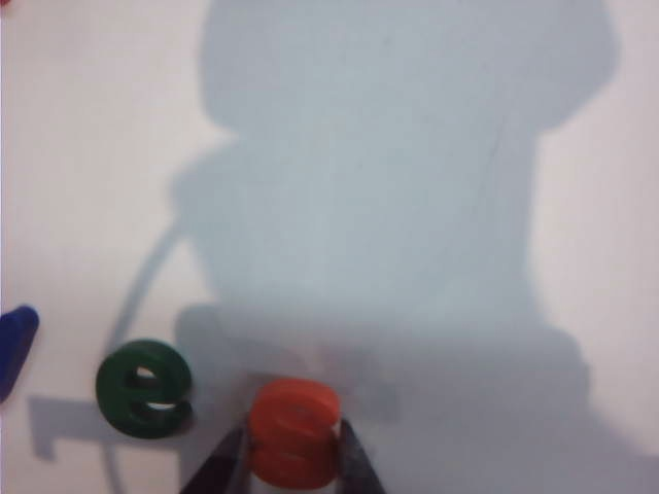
how far away is the white table located at (412, 155) from the camera in this shot
Report lengths in cm. Tell me briefly.
Answer:
The white table located at (412, 155) is at a depth of 9.9 cm.
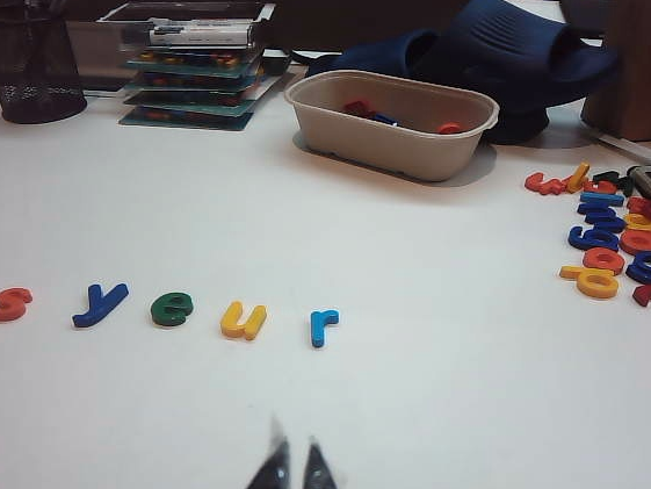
how far away is the letters located at (172, 310) from the camera in this shot
Report lengths in cm. Tell me briefly.
Answer:
The letters located at (172, 310) is at a depth of 31.3 cm.
